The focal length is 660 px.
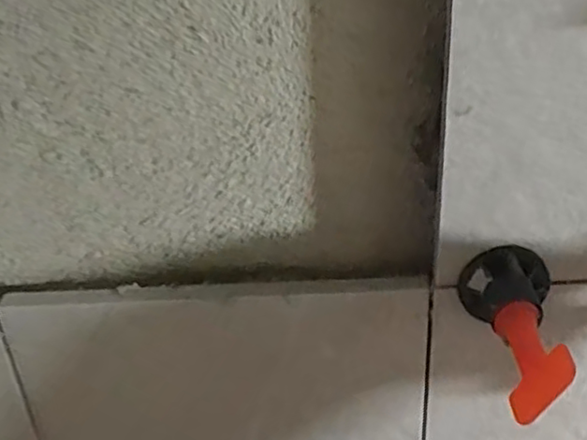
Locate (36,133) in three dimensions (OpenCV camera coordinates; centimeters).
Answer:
(-8.0, -2.8, 22.6)

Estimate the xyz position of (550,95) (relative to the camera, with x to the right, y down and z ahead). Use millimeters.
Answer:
(79, -39, 194)

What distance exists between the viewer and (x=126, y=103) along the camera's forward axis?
0.222m

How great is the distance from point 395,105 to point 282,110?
0.125 ft

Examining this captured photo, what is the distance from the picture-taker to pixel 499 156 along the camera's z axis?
205 mm

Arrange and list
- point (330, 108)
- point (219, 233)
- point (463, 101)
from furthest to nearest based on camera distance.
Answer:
point (219, 233), point (330, 108), point (463, 101)

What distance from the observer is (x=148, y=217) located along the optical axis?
0.244 meters

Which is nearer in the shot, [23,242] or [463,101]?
[463,101]

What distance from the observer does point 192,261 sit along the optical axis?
0.255 metres

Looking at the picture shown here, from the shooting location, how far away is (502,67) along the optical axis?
0.189 m

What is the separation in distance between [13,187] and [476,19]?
161mm

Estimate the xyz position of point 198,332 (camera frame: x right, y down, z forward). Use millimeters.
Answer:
(-32, 40, 244)

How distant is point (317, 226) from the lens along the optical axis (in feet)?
0.804

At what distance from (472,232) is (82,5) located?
0.141 m

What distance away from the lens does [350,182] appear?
0.776 ft

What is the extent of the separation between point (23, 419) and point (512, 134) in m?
0.203

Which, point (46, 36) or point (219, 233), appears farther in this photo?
point (219, 233)

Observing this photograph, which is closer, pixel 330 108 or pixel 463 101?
pixel 463 101

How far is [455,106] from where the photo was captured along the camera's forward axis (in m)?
0.196

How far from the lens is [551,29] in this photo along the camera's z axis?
183mm

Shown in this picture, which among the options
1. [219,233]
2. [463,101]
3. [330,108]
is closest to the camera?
[463,101]

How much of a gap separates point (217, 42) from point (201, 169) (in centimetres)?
4.5

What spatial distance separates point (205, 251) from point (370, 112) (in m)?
0.080
